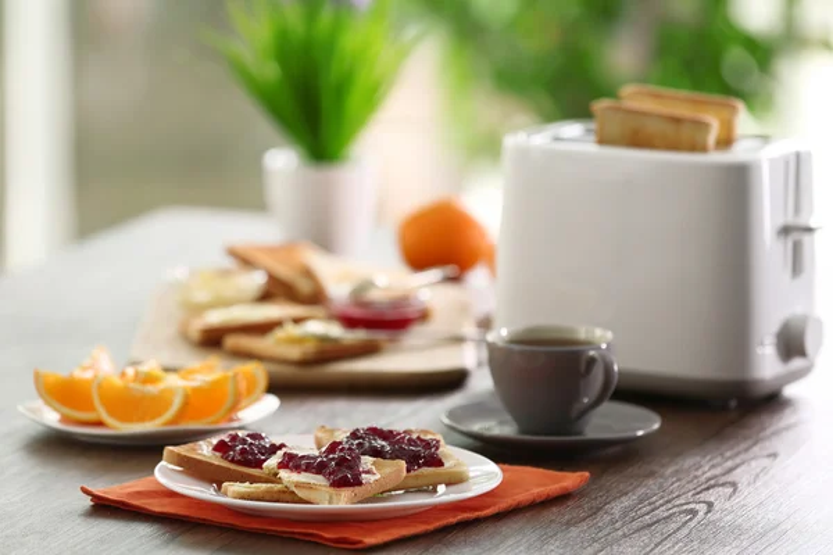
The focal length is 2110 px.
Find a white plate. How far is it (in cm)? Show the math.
Location: (357, 511)
Opposite edges: (168, 489), (499, 483)
Span in pixels = √((499 − 168)² + (489 − 483)²) = 331 px
Actual span ≈ 20.3 cm
Distance from the camera = focal length × actual span / span in pixels = 2110 × 20.3 / 331 = 129.4 cm
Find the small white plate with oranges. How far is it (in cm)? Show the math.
Location: (149, 400)
Opposite edges: (18, 405), (276, 397)
Span in pixels = √((276 − 18)² + (405 − 397)²) = 258 px
Actual span ≈ 18.0 cm
Distance from the camera = focal length × actual span / span in pixels = 2110 × 18.0 / 258 = 147.2 cm
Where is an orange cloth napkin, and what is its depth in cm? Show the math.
Location: (347, 532)
Opposite edges: (81, 490), (589, 477)
Span in pixels = √((589 − 81)² + (490 − 477)²) = 508 px
Actual span ≈ 31.7 cm
Distance from the camera = focal length × actual span / span in pixels = 2110 × 31.7 / 508 = 131.7 cm
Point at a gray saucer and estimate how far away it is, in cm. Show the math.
Location: (592, 439)
Opposite edges: (442, 419), (658, 428)
Span in pixels = √((658 − 442)² + (428 − 419)²) = 216 px
Actual span ≈ 15.3 cm
Distance from the camera = focal length × actual span / span in pixels = 2110 × 15.3 / 216 = 149.5 cm
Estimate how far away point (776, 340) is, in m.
1.59
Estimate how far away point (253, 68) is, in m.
2.14
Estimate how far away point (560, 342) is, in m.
1.48
